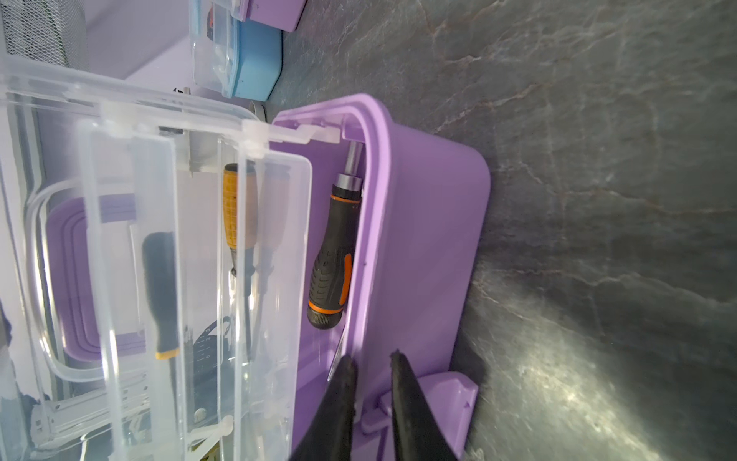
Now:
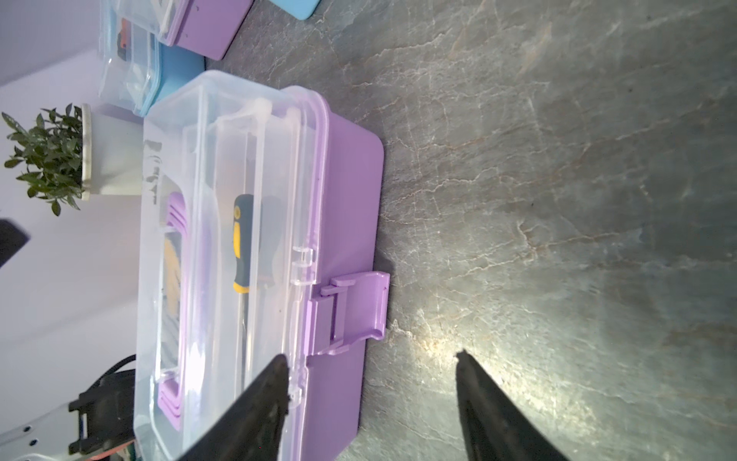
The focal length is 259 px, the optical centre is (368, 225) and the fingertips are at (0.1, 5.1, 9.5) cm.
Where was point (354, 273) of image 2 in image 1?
[424, 377]
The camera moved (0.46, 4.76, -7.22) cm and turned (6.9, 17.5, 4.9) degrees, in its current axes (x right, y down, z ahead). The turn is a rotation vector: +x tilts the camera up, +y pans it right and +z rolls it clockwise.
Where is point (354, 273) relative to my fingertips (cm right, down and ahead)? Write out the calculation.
Same point in image 1: (424, 377)
Lens distortion: small
With the camera's turn undone = (424, 377) rotated by (-6.9, -17.5, -4.9) degrees = (360, 415)
Shift in y = 415 - 273 = 142 px
Pixels from centre = 415 - 225 = 190 px
Depth = (focal length · move down - pixels from centre · move ahead) / shift = (259 · 4.76 - 190 · (-7.22)) / 142 = (1232.84 - (-1371.8)) / 142 = 2604.64 / 142 = 18.3 cm
Right of the camera ≈ -1.0 cm
Down from the camera ≈ 3.2 cm
Offset = (right, down, depth) - fingertips = (-1.0, 3.2, 18.3) - (0.1, 5.1, 9.5) = (-1.1, -1.9, 8.8) cm
Is that point where the fingertips would close? no
